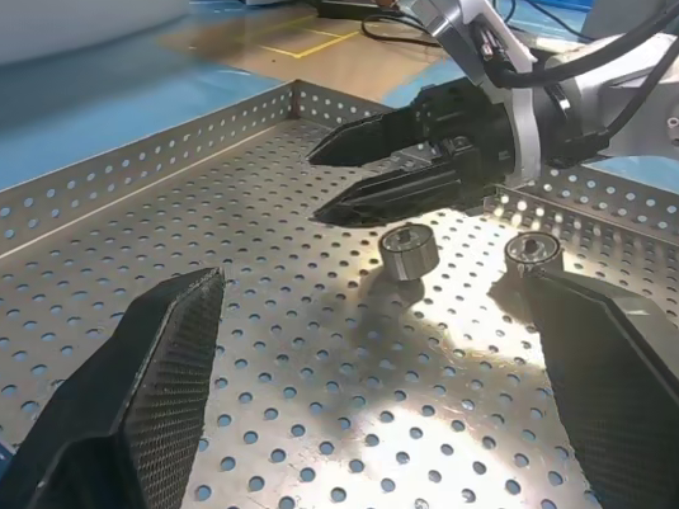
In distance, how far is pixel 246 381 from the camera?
233 mm

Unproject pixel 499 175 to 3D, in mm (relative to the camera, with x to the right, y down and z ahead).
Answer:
(82, -40, 256)

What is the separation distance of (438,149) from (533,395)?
0.437ft

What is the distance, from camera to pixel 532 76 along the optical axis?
0.717ft

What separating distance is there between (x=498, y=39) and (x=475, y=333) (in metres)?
0.151

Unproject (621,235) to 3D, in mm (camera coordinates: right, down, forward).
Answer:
(209, -14, 373)

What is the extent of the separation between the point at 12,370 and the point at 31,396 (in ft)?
0.067

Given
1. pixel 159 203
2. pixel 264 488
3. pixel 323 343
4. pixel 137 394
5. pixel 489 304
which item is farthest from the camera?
pixel 159 203

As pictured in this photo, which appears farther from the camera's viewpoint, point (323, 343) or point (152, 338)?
point (323, 343)

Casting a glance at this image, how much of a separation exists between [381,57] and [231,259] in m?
0.511

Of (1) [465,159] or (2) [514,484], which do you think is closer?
(2) [514,484]

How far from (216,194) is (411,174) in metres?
0.169

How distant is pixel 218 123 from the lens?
0.407 m

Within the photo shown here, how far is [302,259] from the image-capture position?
314 mm

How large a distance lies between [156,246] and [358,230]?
134 mm

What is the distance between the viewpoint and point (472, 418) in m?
0.232

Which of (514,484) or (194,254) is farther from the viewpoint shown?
(194,254)

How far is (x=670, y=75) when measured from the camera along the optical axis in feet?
0.780

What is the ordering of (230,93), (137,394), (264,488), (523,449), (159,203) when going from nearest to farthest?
(137,394), (264,488), (523,449), (159,203), (230,93)

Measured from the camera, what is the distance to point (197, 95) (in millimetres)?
521

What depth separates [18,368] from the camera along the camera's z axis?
8.88 inches

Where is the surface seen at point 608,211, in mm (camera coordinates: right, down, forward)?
(207, -33, 387)

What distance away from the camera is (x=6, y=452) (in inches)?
6.48
